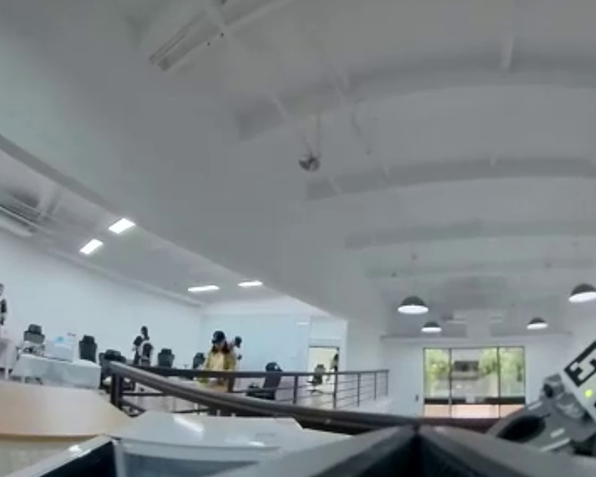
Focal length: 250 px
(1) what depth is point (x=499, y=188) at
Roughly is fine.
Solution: 3.2 m.
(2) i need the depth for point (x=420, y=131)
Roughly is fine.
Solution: 3.0 m.
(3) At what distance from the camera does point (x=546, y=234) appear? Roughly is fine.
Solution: 3.2 m.
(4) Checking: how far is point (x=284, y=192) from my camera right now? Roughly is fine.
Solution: 4.3 m.
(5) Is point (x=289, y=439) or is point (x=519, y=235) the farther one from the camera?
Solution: Point (x=519, y=235).
